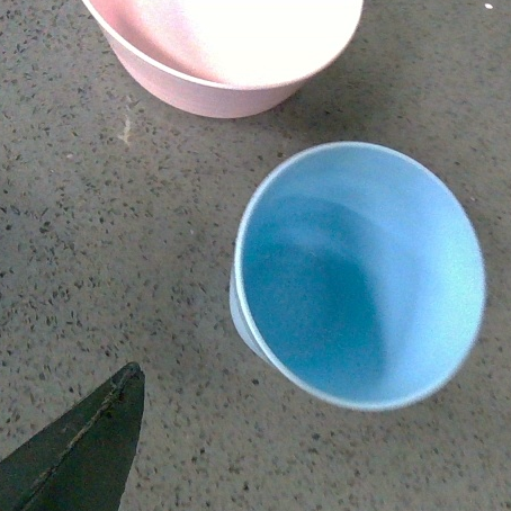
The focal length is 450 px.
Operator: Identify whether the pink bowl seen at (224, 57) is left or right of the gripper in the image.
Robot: Hmm, left.
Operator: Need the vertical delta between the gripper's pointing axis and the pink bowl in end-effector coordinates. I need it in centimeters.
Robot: Looks like 5.2 centimeters up.
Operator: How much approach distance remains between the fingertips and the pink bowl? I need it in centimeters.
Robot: That'd be 16.1 centimeters.
